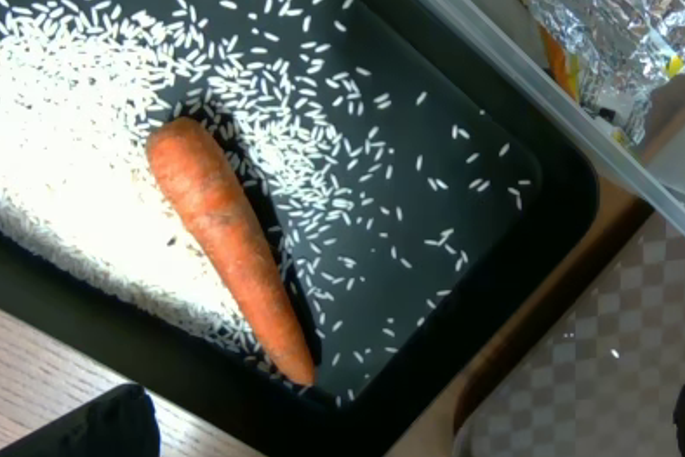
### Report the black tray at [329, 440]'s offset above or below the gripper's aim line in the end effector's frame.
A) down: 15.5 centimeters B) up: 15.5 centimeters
A

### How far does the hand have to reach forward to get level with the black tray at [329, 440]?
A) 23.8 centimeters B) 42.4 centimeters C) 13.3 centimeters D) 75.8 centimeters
C

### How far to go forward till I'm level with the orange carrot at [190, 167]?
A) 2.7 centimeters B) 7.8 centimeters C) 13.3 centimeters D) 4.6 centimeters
C

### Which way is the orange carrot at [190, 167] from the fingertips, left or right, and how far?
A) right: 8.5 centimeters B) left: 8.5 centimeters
B

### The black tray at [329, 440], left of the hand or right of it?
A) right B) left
B

